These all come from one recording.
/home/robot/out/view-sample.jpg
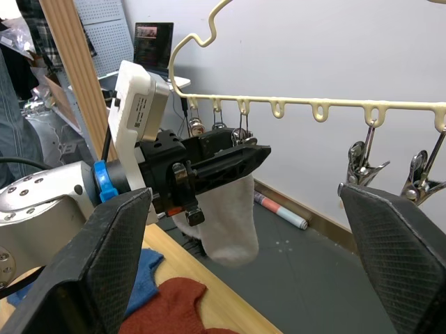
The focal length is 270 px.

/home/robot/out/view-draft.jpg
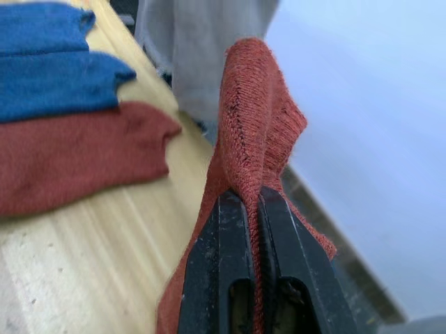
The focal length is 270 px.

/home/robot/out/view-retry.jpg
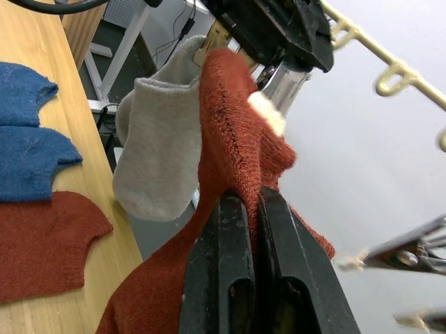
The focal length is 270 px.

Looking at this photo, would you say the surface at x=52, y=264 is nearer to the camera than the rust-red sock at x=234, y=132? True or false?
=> false
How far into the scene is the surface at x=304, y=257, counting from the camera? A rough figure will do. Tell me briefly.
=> Estimated at 0.06 m.
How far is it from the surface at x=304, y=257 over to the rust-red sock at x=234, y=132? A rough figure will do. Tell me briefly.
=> Estimated: 0.05 m.
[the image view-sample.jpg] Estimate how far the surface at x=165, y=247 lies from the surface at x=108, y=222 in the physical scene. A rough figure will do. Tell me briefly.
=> Close to 0.36 m.
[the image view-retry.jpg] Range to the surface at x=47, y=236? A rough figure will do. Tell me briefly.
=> About 0.23 m from the camera.
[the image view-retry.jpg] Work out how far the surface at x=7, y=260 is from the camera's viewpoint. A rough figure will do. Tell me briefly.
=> Approximately 0.20 m.
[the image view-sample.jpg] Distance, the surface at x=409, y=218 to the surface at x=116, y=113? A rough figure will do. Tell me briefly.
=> About 0.15 m.
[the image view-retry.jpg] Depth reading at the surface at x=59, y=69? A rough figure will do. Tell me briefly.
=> The depth is 0.35 m.
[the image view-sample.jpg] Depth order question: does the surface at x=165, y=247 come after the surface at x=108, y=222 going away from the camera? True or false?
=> true
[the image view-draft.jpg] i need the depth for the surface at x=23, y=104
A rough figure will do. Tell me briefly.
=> Its depth is about 0.22 m.
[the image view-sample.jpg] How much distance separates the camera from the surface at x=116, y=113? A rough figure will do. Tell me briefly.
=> Depth: 0.16 m.
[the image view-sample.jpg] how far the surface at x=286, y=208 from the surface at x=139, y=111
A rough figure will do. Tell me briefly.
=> It comes to 1.30 m.
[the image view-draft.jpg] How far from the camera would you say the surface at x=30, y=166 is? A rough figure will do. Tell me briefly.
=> Somewhere near 0.20 m.
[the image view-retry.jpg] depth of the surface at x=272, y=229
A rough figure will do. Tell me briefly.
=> 0.07 m, roughly.
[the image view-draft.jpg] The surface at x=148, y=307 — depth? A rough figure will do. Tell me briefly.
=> The depth is 0.18 m.
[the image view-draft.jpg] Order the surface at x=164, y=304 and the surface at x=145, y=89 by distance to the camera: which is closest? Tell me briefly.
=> The surface at x=164, y=304 is closer to the camera.
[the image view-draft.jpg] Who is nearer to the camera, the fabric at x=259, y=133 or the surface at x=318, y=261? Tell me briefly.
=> The surface at x=318, y=261 is nearer the lens.
